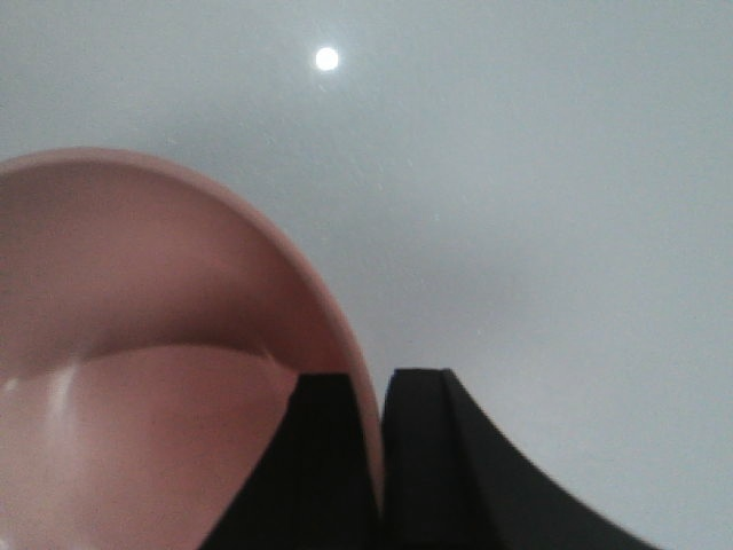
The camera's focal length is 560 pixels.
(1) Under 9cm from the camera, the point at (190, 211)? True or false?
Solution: false
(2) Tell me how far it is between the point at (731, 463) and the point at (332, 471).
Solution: 200mm
